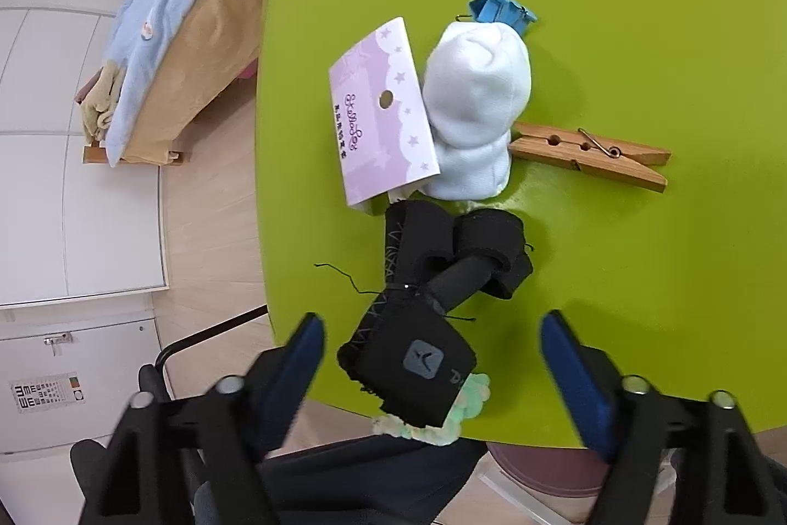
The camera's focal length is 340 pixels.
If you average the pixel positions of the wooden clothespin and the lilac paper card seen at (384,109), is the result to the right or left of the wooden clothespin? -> left
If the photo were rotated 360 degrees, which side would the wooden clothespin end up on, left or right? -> right
